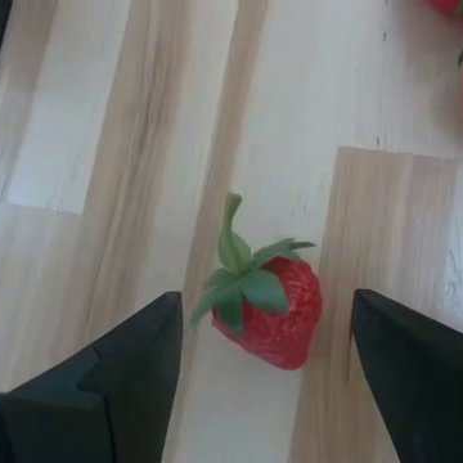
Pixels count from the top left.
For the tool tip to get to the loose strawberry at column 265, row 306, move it 0.1 cm left, 0.3 cm down and 0.4 cm forward.
